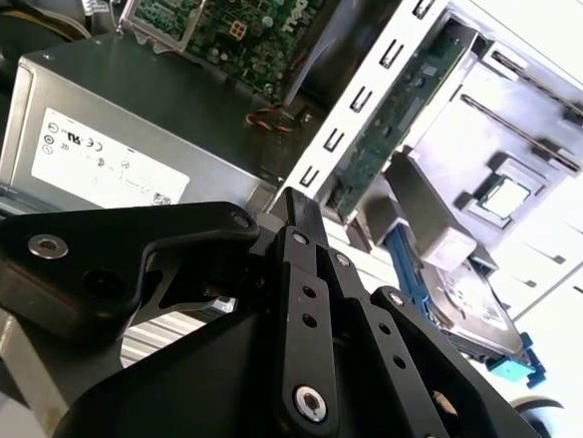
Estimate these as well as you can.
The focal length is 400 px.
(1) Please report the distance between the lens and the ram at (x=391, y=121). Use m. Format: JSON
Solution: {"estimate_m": 0.304}
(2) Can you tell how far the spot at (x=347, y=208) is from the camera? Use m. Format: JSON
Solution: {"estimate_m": 0.314}
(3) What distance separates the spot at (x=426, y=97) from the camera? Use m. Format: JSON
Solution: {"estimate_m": 0.272}
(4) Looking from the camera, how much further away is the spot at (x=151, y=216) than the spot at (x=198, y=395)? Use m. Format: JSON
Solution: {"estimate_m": 0.031}
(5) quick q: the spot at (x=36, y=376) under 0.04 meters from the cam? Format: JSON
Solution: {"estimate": false}
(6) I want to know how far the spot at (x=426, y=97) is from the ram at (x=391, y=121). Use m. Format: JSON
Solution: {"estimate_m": 0.037}
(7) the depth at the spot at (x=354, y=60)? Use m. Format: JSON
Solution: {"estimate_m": 0.183}
